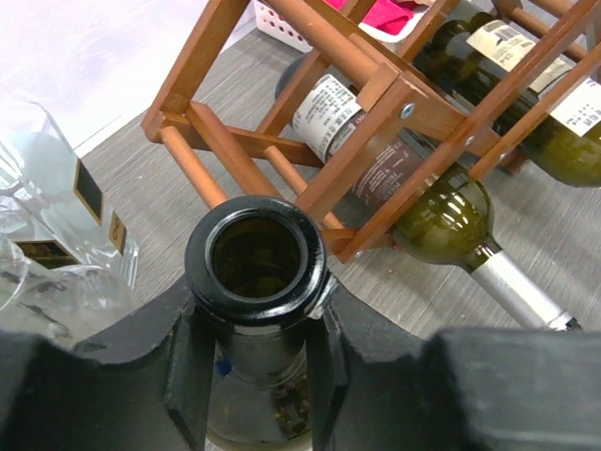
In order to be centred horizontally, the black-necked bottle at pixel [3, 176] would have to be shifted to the right.
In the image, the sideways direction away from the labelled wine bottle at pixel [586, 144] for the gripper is left.
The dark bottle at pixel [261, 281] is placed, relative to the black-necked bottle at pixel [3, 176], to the right in this shot.
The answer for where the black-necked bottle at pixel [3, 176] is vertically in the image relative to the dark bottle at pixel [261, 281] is up.
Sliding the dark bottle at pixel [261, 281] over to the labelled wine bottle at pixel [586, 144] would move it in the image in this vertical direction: up.
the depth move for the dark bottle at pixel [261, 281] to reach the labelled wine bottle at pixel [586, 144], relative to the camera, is farther
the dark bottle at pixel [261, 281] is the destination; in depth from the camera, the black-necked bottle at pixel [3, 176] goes closer
